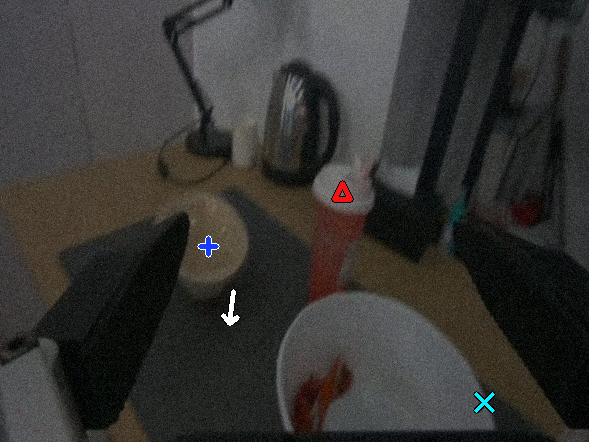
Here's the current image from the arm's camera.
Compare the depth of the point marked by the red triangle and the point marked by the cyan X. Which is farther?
point marked by the red triangle
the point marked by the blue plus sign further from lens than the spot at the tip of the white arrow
yes
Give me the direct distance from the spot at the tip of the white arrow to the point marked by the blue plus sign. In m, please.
0.143
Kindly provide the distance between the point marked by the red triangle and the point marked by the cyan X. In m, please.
0.246
